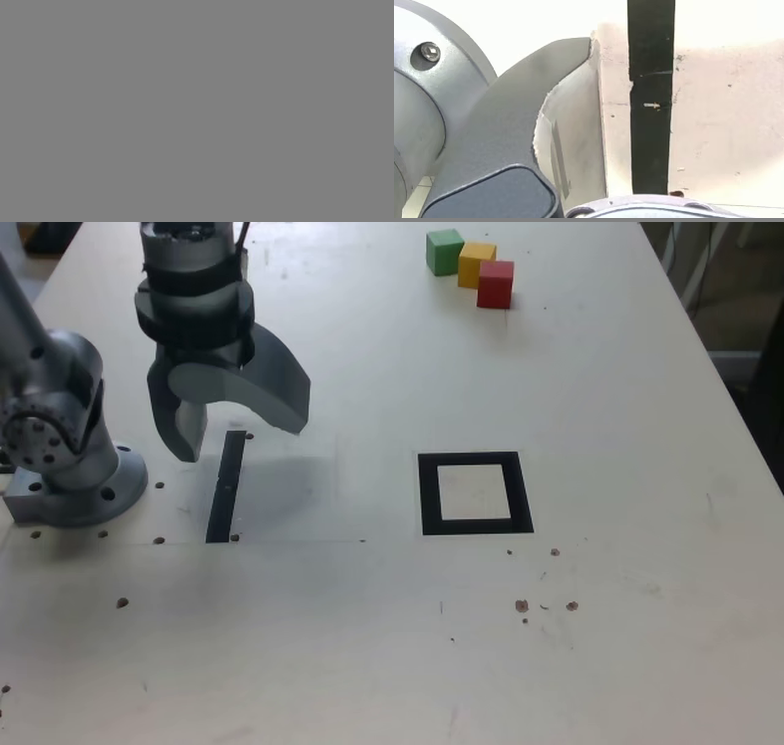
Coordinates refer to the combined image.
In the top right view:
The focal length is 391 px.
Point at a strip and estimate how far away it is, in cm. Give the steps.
Pixel: (651, 62)
Endpoints: (628, 62), (672, 62)
Apparent size = 672 - 628 = 44 px
True size: about 2.0 cm
Depth = focal length * true size / apparent size = 391 * 2.0 / 44 = 17.8 cm
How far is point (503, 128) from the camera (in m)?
0.083
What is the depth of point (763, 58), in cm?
16.9
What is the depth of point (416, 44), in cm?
16.8
